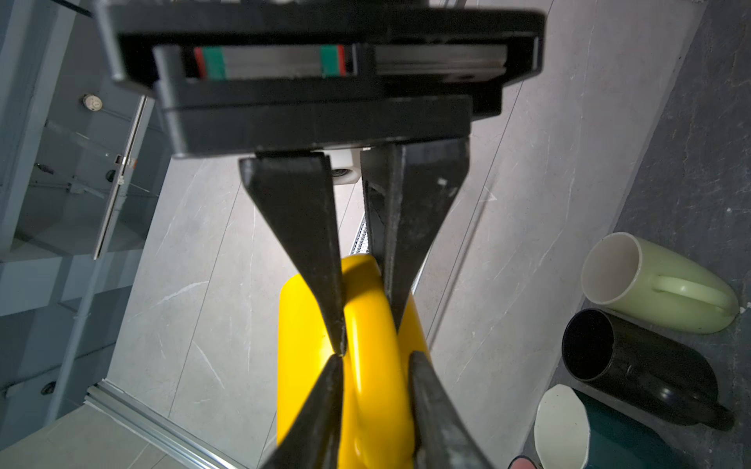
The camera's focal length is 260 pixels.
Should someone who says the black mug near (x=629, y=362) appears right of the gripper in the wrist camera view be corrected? No.
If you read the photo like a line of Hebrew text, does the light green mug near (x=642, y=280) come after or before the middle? Before.
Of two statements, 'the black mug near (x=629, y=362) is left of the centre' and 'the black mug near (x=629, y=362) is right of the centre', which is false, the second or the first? The first.
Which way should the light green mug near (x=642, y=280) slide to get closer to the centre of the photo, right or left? Left.
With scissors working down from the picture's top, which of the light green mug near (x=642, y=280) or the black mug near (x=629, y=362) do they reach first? The light green mug.
